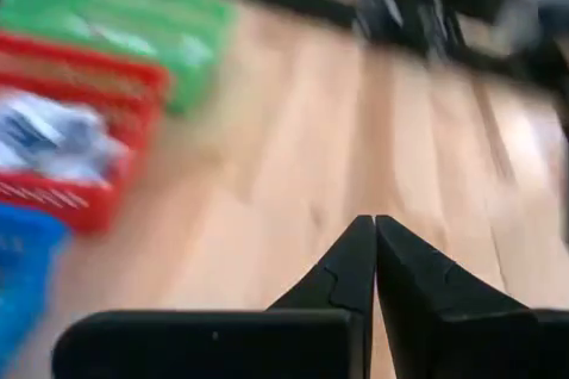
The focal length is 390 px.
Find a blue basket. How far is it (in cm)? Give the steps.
Position in the image: (8, 236)
Opposite edges: (12, 207), (12, 355)
Size in the image = 355 - 207 = 148 px
Actual size ~ 6.6 cm
Depth = focal length * actual size / size in the image = 390 * 6.6 / 148 = 17.4 cm
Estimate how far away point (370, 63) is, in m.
0.479
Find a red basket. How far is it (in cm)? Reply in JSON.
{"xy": [69, 74], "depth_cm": 25.8}
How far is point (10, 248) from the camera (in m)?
0.172
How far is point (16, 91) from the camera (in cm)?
25.8
